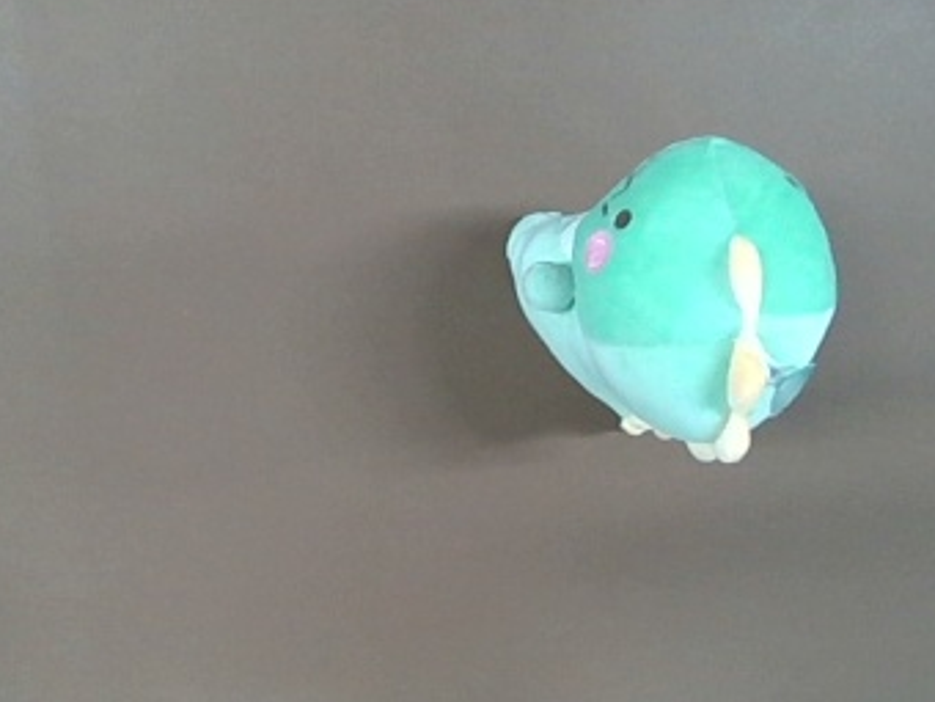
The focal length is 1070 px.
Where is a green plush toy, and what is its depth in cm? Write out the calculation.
Position in the image: (683, 298)
Opposite edges: (628, 176), (752, 428)
Apparent span = sqrt((752 - 628)**2 + (428 - 176)**2) = 281 px
True span ~ 11.3 cm
Depth = focal length * true span / apparent span = 1070 * 11.3 / 281 = 43.0 cm
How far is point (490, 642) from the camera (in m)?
0.635
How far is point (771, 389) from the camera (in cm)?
41.5
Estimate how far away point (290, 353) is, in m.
0.595
